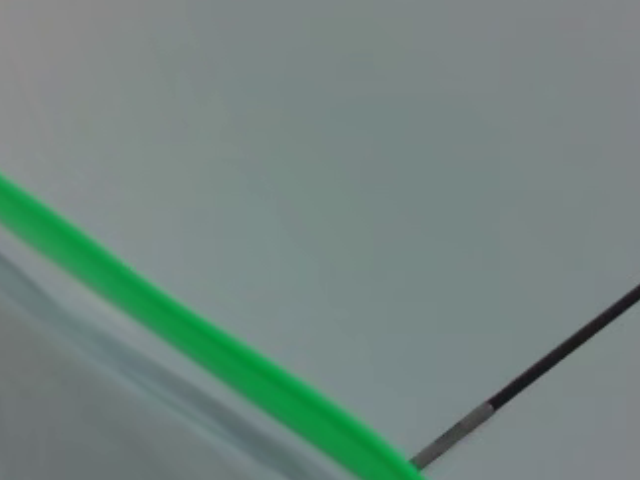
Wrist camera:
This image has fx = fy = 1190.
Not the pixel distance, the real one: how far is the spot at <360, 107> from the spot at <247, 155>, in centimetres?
About 5cm apart.
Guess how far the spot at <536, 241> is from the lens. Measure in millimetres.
Close to 402mm.
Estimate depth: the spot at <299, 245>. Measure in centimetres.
The camera is 43cm from the spot at <299, 245>.
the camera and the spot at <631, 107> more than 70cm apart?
no
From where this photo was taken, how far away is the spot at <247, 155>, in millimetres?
Roughly 439mm.
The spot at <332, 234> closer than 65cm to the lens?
yes
